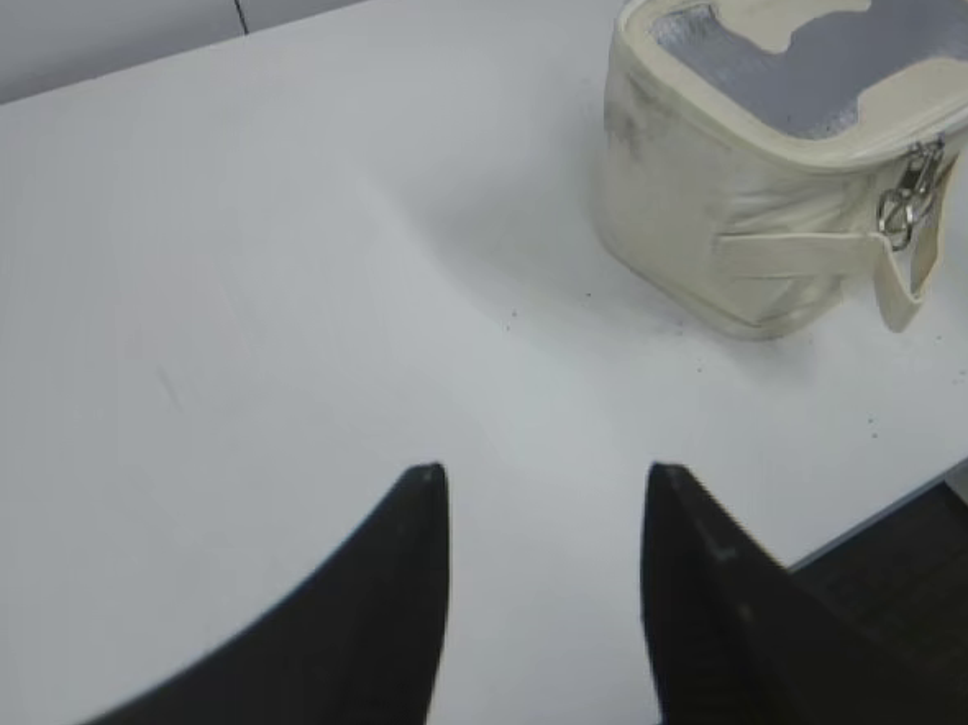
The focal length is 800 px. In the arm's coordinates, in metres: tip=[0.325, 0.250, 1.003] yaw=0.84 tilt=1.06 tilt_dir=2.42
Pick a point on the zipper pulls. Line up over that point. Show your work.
Zipper pulls: at (904, 202)
Spot straight below the gripper: below the picture
Error right in the picture ≈ 0.170 m
Error up in the picture ≈ 0.227 m
Picture right, in the arm's axes = (cos(yaw), sin(yaw)) = (cos(0.84), sin(0.84)) = (0.667, 0.745)
Picture up, in the arm's axes = (-sin(yaw), cos(yaw)) = (-0.745, 0.667)
Move = error right × picture right + error up × picture up = 0.170 × (0.667, 0.745) + 0.227 × (-0.745, 0.667) = (-0.056, 0.278) m
New position = tip + move = (0.325, 0.250) + (-0.056, 0.278) = (0.269, 0.528) m
Length of the move = √((-0.056)² + 0.278²) = 0.284 m
Lined up already (within 0.02 m)? 0.284 ≥ 0.02, so no
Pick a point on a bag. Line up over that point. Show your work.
Bag: at (707, 218)
Spot straight below the gripper: below the picture
Error right in the picture ≈ 0.081 m
Error up in the picture ≈ 0.231 m
Picture right, in the arm's axes = (cos(yaw), sin(yaw)) = (cos(0.84), sin(0.84)) = (0.667, 0.745)
Picture up, in the arm's axes = (-sin(yaw), cos(yaw)) = (-0.745, 0.667)
Move = error right × picture right + error up × picture up = 0.081 × (0.667, 0.745) + 0.231 × (-0.745, 0.667) = (-0.118, 0.214) m
New position = tip + move = (0.325, 0.250) + (-0.118, 0.214) = (0.207, 0.464) m
Length of the move = √((-0.118)² + 0.214²) = 0.244 m
Lined up already (within 0.02 m)? 0.244 ≥ 0.02, so no
